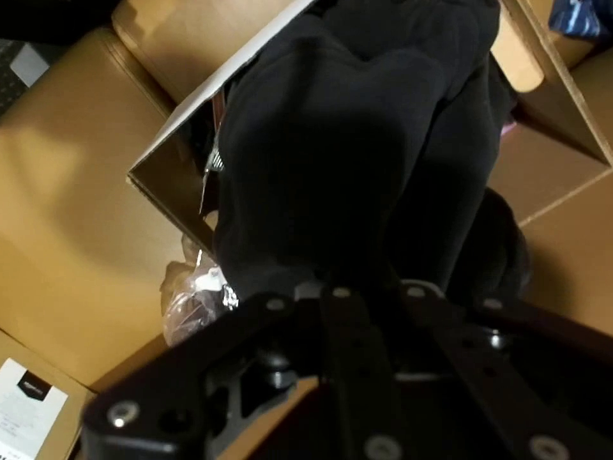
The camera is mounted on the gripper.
Measured from the camera, the spot at pixel (168,61) is 69 centimetres away.
The distance separating the spot at pixel (172,215) and the spot at pixel (206,181) is roughly 12 centimetres.
The depth of the spot at pixel (206,181) exceeds that of the spot at pixel (172,215) by 10 centimetres.
The camera sees the spot at pixel (29,62) at a depth of 104 centimetres.
In camera coordinates, the spot at pixel (29,264) has a depth of 77 centimetres.
Of the spot at pixel (585,77) and the spot at pixel (9,99), the one sitting further away is the spot at pixel (9,99).
